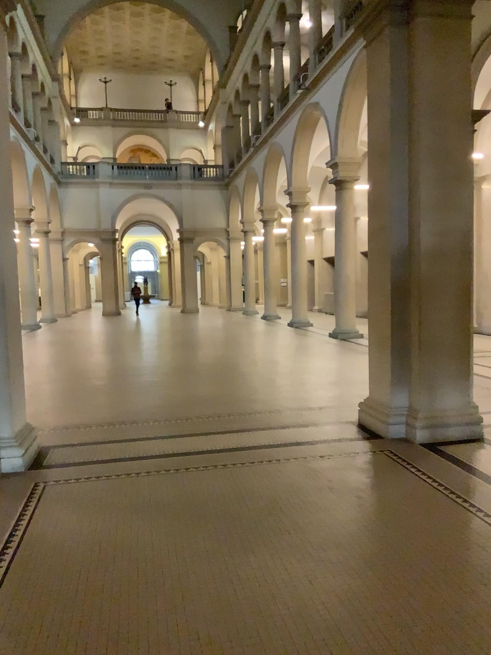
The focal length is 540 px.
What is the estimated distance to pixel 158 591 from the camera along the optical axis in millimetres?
2744

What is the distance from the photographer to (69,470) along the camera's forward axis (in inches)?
176

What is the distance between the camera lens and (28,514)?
12.0 ft

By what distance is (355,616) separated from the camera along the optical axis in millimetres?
2490

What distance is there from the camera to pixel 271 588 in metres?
2.74

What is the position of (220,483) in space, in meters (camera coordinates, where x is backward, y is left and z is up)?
(-4.20, 0.19, -1.26)

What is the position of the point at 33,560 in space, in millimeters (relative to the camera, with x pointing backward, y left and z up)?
(-3072, 1193, -1355)

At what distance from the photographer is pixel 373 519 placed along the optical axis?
349cm

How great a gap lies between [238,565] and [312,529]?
2.00ft

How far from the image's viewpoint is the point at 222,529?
3.41m

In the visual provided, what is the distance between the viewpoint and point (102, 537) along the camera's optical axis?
334cm

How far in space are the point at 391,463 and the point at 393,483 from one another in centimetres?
45

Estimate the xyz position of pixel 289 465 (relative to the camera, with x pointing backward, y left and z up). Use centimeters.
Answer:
(-455, -37, -122)

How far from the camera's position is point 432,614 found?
8.17 ft
